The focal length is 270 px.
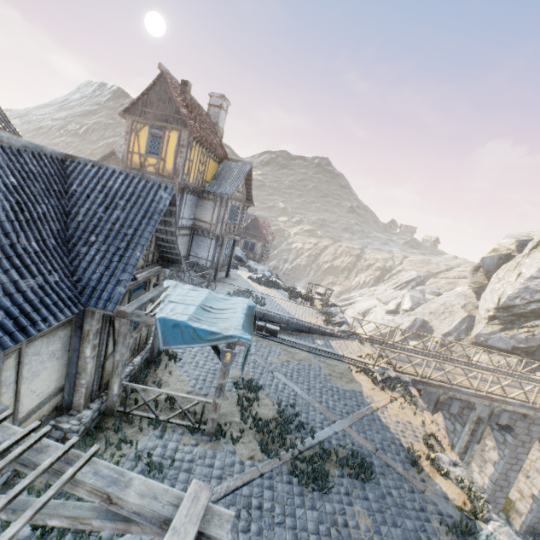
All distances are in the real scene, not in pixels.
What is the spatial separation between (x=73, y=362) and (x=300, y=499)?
20.5 ft

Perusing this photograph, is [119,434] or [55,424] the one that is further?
[119,434]

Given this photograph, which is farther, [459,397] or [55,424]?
[459,397]

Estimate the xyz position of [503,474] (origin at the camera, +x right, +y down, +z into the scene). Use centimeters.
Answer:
(1304, 1141, 1530)

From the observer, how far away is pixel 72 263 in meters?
6.16

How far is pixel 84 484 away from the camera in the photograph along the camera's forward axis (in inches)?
113

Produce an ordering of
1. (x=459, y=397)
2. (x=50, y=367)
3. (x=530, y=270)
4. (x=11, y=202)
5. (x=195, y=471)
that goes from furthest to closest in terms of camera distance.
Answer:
(x=530, y=270), (x=459, y=397), (x=195, y=471), (x=50, y=367), (x=11, y=202)

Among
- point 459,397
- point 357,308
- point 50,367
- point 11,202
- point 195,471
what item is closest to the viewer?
point 11,202

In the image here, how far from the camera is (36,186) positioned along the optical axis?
19.9ft

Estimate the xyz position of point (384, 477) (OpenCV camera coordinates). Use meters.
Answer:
(3.22, 5.83, 7.71)

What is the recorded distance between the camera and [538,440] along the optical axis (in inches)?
645

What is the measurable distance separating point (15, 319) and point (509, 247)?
43048 mm

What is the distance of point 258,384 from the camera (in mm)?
10460

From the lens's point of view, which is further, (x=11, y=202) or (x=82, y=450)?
(x=82, y=450)

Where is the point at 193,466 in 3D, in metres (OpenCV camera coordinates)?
(-1.85, 4.73, 6.58)

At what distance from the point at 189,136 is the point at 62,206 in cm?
1179

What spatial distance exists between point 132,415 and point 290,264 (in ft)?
194

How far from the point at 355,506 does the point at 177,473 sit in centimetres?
435

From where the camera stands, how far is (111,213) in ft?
22.7

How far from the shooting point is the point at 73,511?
3111mm

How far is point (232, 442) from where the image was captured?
7.46 metres

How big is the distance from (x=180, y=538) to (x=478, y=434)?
1813cm

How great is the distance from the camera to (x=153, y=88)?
53.5 ft
